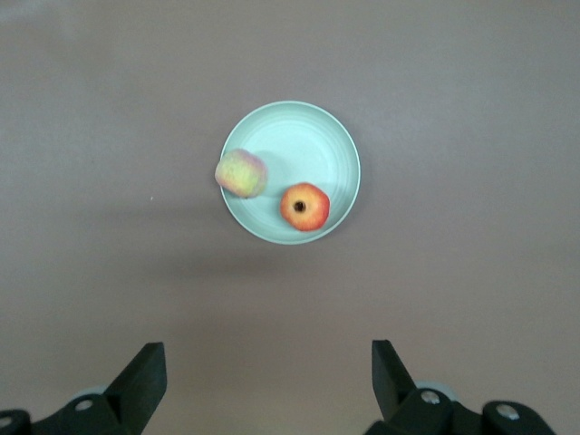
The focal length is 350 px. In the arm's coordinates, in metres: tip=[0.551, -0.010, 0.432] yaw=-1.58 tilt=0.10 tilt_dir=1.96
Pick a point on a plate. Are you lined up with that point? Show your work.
Plate: at (303, 144)
Where the gripper would land: (304, 220)
Offset right in the picture ≈ -0.004 m
Offset up in the picture ≈ 0.116 m
Picture right, in the arm's axes = (cos(yaw), sin(yaw)) = (cos(-1.58), sin(-1.58)) = (-0.009, -1.000)
Picture up, in the arm's axes = (-sin(yaw), cos(yaw)) = (1.000, -0.009)
Move = offset right × picture right + offset up × picture up = -0.004 × (-0.009, -1.000) + 0.116 × (1.000, -0.009) = (0.116, 0.003) m
Target = tip + move = (0.551, -0.010) + (0.116, 0.003) = (0.667, -0.007) m
Distance to move = √(0.116² + 0.003²) = 0.116 m
Lined up (within 0.02 m)? 0.116 ≥ 0.02, so no
